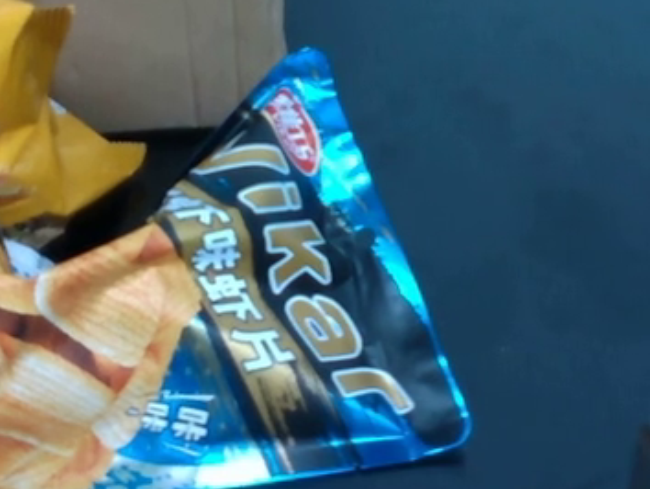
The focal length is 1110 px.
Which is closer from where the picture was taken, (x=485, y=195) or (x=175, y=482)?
(x=175, y=482)

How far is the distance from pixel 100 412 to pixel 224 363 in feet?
0.141

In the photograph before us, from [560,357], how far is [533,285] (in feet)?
0.116

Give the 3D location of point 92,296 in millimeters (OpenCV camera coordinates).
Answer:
(-71, 16, 339)

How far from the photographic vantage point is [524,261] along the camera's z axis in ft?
1.466

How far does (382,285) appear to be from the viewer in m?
0.396

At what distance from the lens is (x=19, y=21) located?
0.336m

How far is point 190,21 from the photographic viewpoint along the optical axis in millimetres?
452

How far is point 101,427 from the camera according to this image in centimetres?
35.7

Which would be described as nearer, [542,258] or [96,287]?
[96,287]

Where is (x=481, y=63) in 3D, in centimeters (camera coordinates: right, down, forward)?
(7.6, -8.8, 54.1)

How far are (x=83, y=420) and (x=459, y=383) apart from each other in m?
0.134

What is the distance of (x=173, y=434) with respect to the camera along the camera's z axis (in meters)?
0.365

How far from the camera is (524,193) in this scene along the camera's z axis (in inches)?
18.74

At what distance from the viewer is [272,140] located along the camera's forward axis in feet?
1.272

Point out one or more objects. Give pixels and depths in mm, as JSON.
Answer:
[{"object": "blue bag", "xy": [54, 342], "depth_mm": 338}]

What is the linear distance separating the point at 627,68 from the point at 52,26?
0.300 meters
